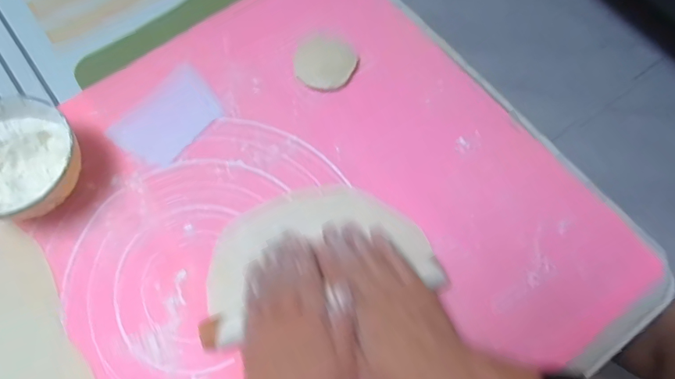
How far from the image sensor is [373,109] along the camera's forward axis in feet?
1.590

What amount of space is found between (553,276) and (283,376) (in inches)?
10.44

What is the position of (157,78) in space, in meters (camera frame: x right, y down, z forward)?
(-0.199, -0.123, 0.485)

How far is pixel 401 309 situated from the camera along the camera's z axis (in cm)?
35.9

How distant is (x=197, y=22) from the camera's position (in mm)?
524

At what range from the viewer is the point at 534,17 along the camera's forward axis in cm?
114.5

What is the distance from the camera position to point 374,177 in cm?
45.2

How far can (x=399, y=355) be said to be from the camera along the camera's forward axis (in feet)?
1.107

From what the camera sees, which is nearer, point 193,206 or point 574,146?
point 193,206

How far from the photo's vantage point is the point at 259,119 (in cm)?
47.5

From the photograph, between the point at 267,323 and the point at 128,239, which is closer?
the point at 267,323

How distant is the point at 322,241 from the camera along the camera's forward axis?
0.406 metres

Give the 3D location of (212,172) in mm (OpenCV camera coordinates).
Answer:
(-128, -18, 449)

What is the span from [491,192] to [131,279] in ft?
1.172

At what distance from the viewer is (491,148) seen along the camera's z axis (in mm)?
465

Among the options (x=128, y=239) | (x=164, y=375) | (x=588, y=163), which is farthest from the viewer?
(x=588, y=163)

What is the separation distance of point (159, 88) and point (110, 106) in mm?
55

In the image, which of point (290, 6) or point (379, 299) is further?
point (290, 6)

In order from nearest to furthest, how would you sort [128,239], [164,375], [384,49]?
1. [164,375]
2. [128,239]
3. [384,49]

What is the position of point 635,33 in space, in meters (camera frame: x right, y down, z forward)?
(0.674, -0.352, 1.052)

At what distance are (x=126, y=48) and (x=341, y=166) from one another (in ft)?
0.933

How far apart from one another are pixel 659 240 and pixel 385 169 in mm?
886

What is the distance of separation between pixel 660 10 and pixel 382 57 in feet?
2.465
